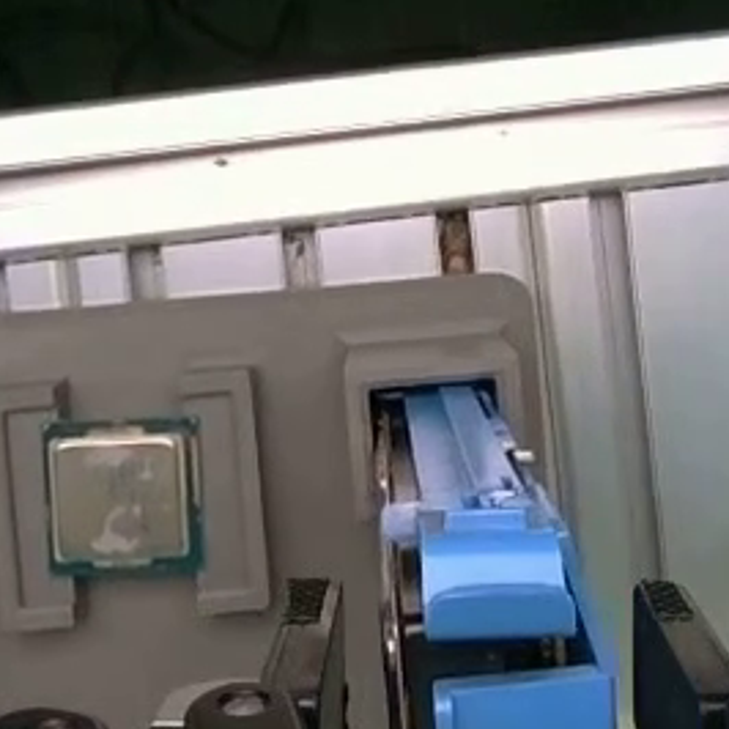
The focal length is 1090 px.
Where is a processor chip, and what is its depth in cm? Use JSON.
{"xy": [124, 497], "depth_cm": 25.9}
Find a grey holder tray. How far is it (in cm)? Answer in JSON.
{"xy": [300, 327], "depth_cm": 27.2}
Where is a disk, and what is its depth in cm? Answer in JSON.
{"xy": [475, 491], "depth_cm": 16.5}
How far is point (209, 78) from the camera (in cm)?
110.9
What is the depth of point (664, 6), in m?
1.12
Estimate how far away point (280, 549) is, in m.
0.27
